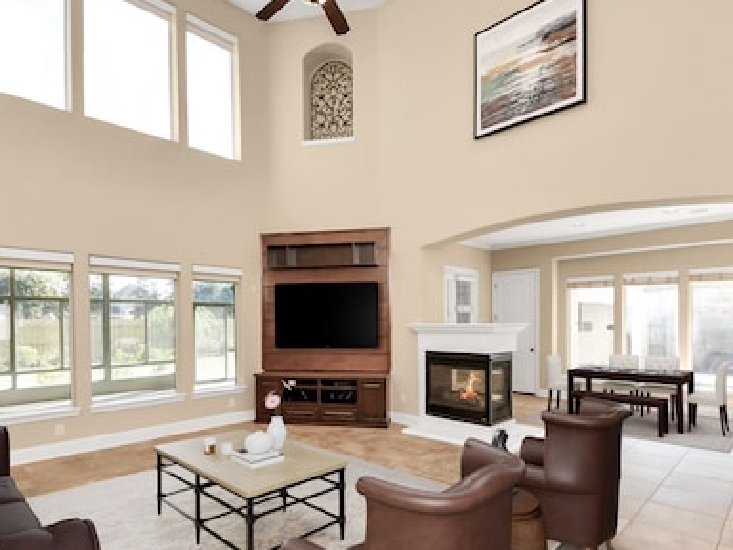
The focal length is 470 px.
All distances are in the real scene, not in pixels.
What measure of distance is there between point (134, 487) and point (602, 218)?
6.86m

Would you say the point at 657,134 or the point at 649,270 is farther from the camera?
the point at 649,270

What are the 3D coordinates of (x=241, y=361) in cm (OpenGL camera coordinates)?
(-184, -131, -679)

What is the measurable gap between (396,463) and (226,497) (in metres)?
1.77

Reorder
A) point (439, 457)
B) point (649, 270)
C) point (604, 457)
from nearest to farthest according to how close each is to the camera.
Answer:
1. point (604, 457)
2. point (439, 457)
3. point (649, 270)

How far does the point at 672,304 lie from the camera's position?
8.02 metres

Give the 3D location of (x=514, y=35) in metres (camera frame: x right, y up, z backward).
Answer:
(1.67, 2.67, -5.72)

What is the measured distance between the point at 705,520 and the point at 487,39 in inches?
212

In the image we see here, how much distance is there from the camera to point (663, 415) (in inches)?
229

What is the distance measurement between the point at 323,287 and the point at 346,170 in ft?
5.80

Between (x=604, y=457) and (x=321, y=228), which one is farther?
(x=321, y=228)

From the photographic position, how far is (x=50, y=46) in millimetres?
5596

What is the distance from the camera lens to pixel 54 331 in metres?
6.09

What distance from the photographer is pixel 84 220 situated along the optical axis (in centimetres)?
546

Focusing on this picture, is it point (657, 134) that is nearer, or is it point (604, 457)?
point (604, 457)

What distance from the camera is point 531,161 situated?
214 inches

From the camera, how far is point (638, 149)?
15.2 feet

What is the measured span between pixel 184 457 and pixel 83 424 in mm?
2782

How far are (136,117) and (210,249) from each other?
6.09 ft

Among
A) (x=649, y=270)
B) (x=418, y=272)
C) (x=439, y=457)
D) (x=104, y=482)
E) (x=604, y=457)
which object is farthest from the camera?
(x=649, y=270)

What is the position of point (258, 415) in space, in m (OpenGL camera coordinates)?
(-1.55, -2.05, -6.56)

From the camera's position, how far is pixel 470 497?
1434 millimetres

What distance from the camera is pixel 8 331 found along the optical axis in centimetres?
534
